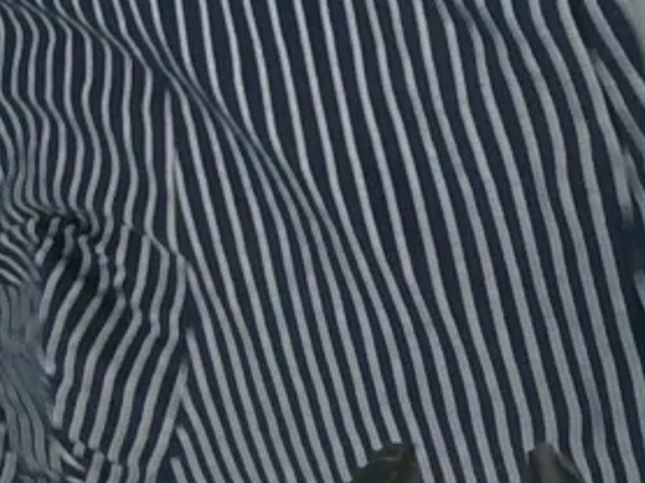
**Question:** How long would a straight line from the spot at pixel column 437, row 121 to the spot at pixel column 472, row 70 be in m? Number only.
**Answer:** 0.015

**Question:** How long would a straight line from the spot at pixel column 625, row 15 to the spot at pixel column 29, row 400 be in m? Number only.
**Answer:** 0.229

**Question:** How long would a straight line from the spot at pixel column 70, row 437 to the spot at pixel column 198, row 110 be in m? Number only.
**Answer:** 0.121

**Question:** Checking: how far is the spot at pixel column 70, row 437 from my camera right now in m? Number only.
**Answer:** 0.306

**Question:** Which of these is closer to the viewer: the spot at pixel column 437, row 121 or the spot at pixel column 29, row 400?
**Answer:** spot at pixel column 437, row 121

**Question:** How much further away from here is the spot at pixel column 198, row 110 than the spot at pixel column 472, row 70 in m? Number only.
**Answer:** 0.044

